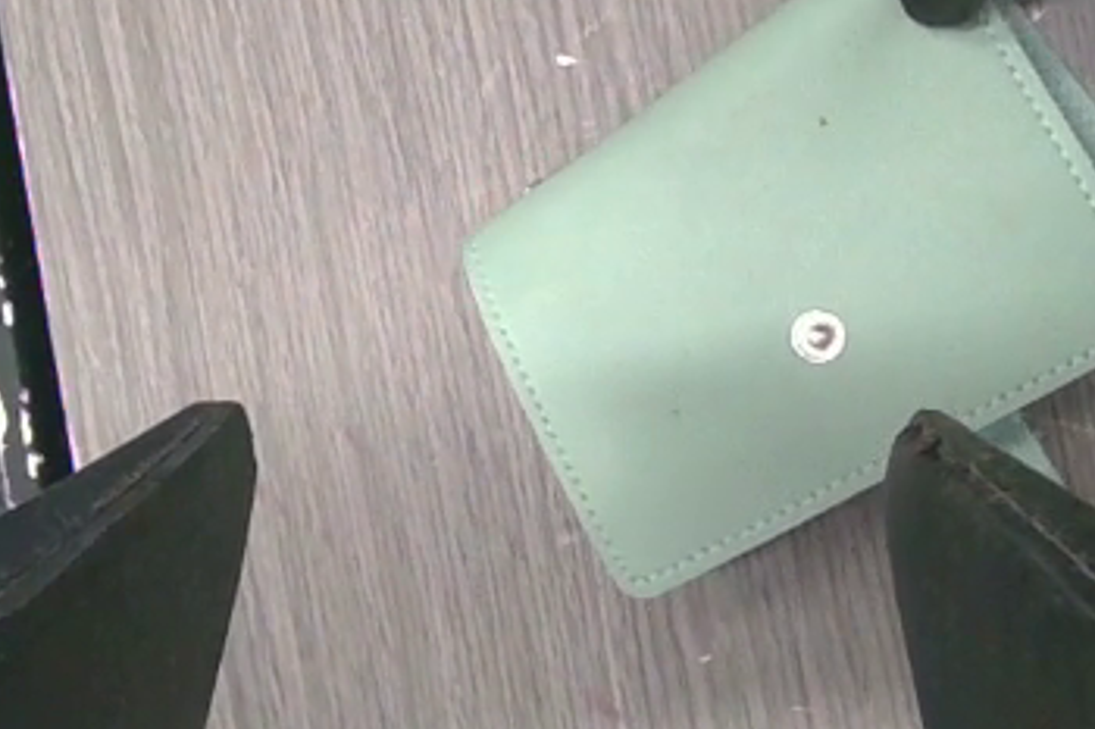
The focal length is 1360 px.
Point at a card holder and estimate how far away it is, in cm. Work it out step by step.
Location: (852, 245)
Endpoints: (562, 474), (1084, 91)
Apparent span = √((1084 − 562)² + (474 − 91)²) = 647 px
True span ≈ 11.2 cm
Distance from the camera = focal length × true span ÷ apparent span = 1360 × 11.2 ÷ 647 = 23.5 cm
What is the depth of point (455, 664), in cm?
27.0
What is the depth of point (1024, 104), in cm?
22.4
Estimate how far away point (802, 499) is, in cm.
23.5
